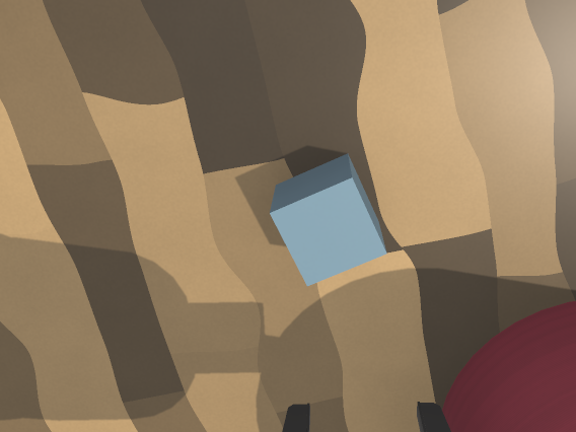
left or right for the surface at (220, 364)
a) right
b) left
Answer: b
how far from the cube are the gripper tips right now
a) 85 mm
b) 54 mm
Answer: b
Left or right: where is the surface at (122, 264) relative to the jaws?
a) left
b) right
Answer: a
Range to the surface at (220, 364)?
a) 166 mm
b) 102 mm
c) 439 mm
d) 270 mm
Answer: a
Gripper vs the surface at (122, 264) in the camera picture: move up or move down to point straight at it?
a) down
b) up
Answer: b
